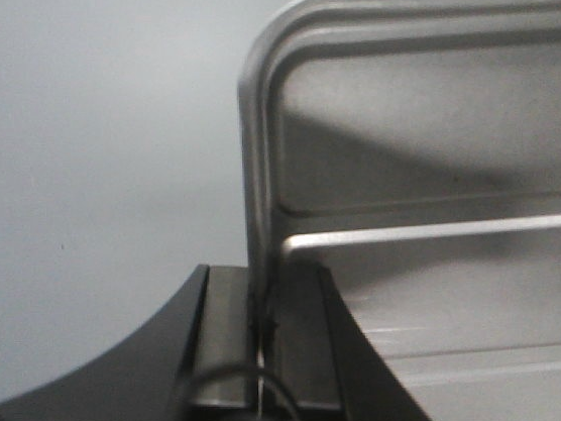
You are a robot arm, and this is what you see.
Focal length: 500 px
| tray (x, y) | (x=426, y=126) |
